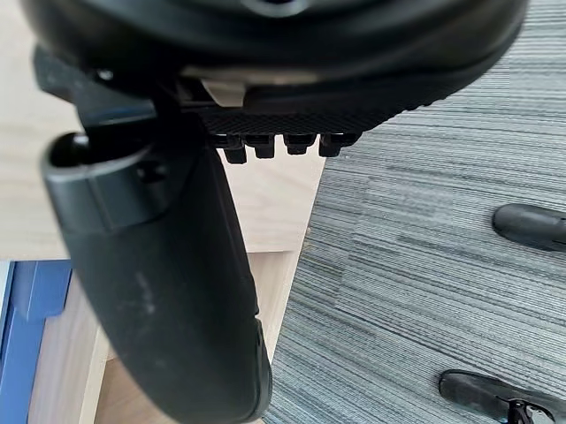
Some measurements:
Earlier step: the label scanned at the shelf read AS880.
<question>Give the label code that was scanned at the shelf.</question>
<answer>AS880</answer>
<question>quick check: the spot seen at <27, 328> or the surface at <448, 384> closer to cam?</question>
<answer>the spot seen at <27, 328></answer>
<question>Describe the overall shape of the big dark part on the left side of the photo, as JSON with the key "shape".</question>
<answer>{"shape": "elongated with a rounded end"}</answer>
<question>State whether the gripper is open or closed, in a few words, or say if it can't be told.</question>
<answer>Can't tell from this view</answer>
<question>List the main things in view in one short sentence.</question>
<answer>Black gripper-like parts, a striped grey carpet, pale wooden furniture and a blue object are in view.</answer>
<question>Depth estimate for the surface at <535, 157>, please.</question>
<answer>about 0.462 meters</answer>
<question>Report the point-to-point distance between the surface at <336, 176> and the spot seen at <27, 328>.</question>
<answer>about 0.587 meters</answer>
